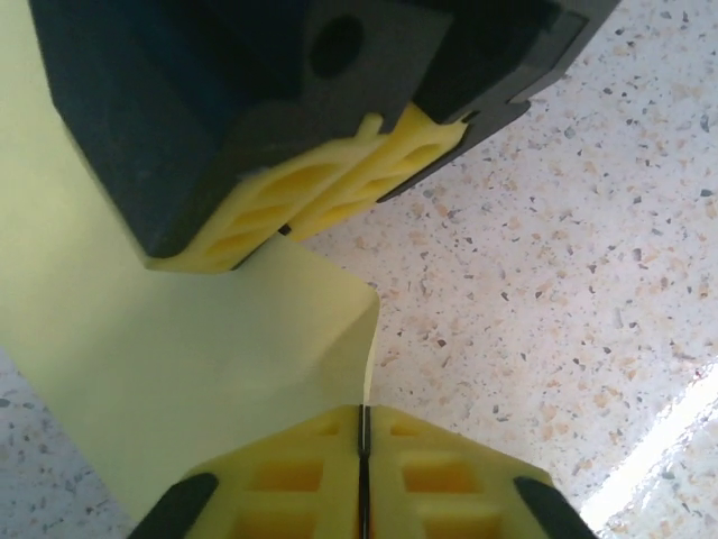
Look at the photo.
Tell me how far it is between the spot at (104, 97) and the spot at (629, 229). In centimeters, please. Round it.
13
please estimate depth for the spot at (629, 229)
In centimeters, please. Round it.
12
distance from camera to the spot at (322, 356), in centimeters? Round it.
13
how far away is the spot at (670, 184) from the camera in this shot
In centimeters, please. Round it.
12
